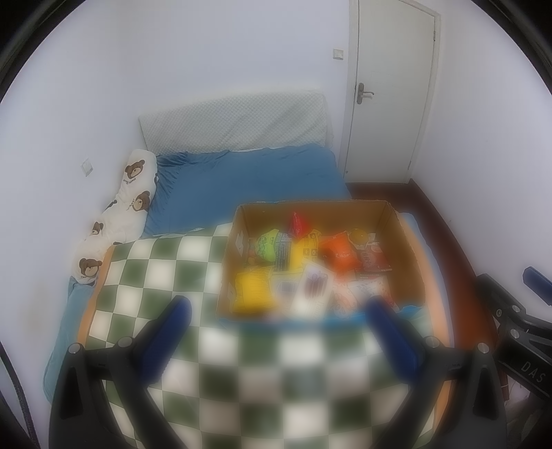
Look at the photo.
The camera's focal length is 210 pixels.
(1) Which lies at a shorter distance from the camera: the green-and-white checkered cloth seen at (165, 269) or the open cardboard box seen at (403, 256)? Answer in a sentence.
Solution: The open cardboard box is nearer the lens.
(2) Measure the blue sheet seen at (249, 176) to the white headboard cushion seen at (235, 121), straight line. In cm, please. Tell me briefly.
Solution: Roughly 53.9 cm in a straight line.
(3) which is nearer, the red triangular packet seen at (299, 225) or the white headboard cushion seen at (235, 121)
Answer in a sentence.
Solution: The red triangular packet is closest.
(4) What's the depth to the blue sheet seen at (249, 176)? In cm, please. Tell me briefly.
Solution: Approximately 131.8 cm.
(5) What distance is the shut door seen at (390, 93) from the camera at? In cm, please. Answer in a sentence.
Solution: It's 133.6 cm away.
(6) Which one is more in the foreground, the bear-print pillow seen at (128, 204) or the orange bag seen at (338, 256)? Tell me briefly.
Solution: Closer: the orange bag
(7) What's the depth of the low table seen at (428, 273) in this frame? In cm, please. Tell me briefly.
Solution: Maybe 39.3 cm.
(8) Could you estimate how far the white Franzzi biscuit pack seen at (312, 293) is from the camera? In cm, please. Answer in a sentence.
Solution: I'd say 35.3 cm.
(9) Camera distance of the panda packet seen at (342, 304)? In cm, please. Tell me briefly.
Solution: Depth: 36.4 cm.
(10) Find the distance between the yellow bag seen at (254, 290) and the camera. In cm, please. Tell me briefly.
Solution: 34.9 cm or so.
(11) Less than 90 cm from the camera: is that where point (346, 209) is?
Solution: Yes.
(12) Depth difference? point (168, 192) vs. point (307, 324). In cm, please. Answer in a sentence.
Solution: Point (168, 192) is farther by 97.6 cm.
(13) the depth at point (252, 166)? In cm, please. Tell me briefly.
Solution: About 139.3 cm from the camera.
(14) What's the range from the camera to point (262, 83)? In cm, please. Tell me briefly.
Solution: Maybe 130.1 cm.
